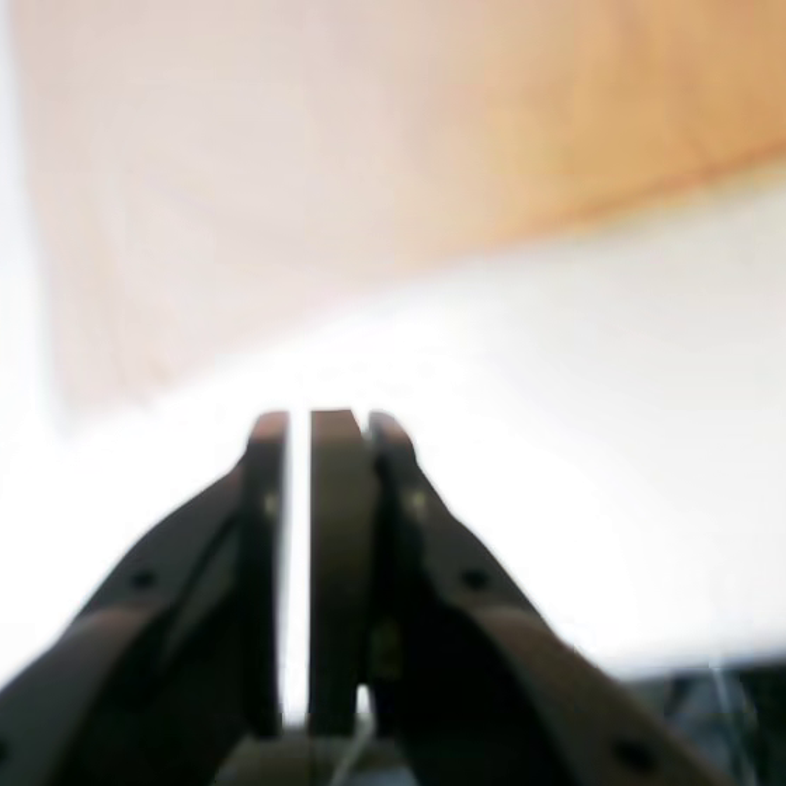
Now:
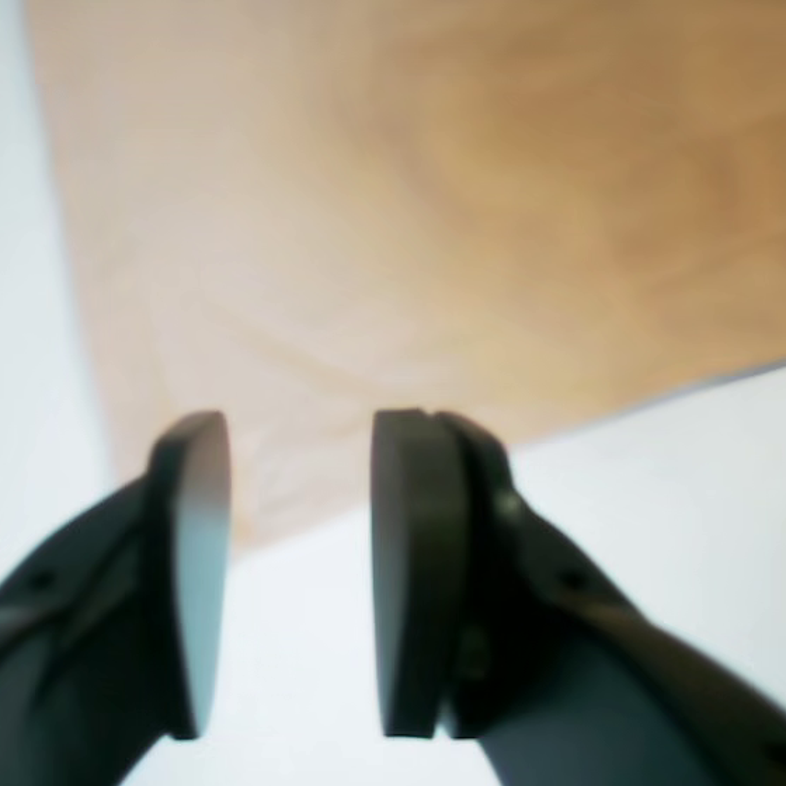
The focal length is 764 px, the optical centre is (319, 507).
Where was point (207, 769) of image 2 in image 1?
hidden
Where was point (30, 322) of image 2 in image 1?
out of view
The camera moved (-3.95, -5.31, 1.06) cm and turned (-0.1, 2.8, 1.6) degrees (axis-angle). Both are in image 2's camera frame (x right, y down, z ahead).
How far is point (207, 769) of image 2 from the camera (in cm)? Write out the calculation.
In image 1: hidden, so can't triangulate
Estimated depth ~ 21.4 cm
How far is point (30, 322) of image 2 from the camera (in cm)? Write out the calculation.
In image 1: out of view, so can't triangulate
Estimated depth ~ 25.9 cm
